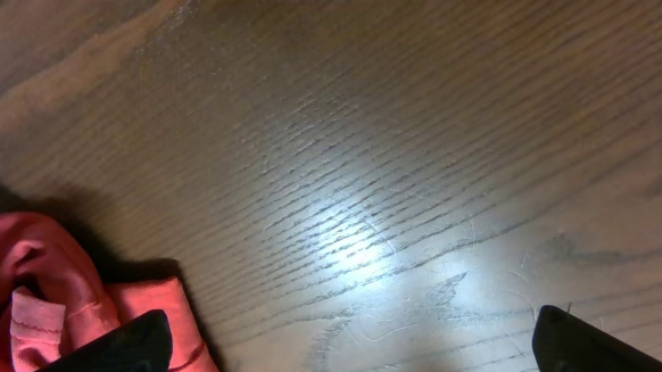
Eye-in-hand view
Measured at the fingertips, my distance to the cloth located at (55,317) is 7.0 in.
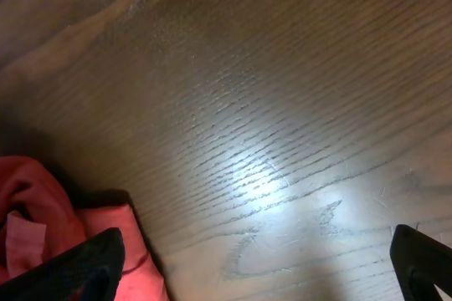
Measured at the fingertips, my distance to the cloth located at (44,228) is 6.9 in.
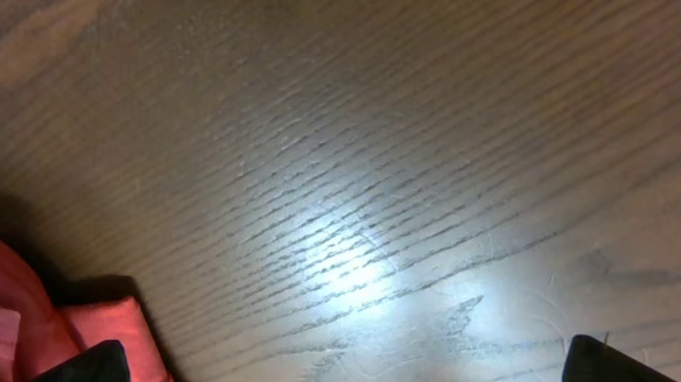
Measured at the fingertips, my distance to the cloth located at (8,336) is 6.9 in.
